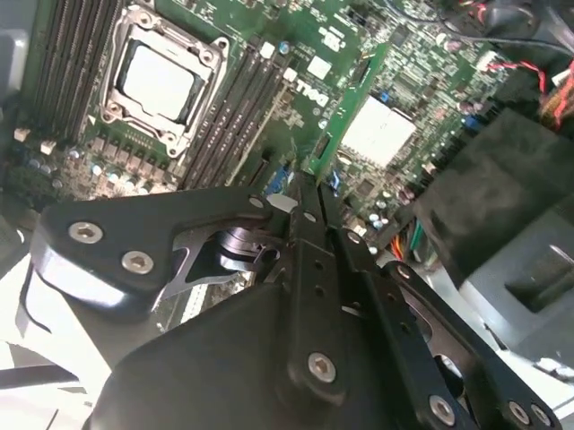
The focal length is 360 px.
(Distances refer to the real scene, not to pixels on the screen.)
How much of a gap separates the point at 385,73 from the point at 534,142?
0.108 metres

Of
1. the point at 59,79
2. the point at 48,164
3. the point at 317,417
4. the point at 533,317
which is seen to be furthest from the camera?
the point at 48,164

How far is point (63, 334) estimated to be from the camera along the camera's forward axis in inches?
2.91

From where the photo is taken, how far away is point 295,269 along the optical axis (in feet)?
0.297

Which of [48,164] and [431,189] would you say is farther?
[48,164]

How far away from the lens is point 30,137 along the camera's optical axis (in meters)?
0.273

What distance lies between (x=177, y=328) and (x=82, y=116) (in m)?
0.268

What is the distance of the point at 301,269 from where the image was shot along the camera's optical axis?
0.090 meters

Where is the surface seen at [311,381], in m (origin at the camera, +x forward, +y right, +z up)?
(0.061, 0.004, -0.029)

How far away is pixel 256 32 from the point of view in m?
0.244

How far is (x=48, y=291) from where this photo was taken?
7.2 cm

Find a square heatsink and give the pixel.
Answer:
(377, 130)

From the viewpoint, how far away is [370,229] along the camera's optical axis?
0.320 metres

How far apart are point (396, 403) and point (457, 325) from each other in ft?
0.156

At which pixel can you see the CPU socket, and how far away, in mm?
(157, 81), 255 mm

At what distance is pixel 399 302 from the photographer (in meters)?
0.095

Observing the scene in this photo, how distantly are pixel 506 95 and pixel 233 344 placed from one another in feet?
0.888

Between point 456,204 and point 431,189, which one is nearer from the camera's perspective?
point 456,204

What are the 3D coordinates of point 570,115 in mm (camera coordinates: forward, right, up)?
(202, 164, 56)
